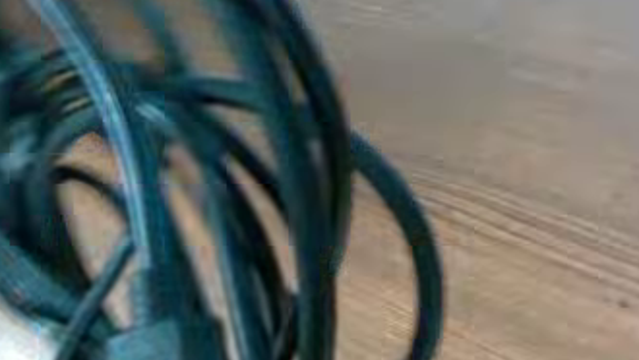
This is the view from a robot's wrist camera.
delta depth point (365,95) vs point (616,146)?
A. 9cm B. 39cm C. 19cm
A.
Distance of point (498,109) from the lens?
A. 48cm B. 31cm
A.
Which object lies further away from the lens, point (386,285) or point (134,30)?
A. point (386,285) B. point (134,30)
B.
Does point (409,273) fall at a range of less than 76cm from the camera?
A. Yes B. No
A.
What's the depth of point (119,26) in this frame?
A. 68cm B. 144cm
A.
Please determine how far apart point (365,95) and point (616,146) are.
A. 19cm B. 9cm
A.
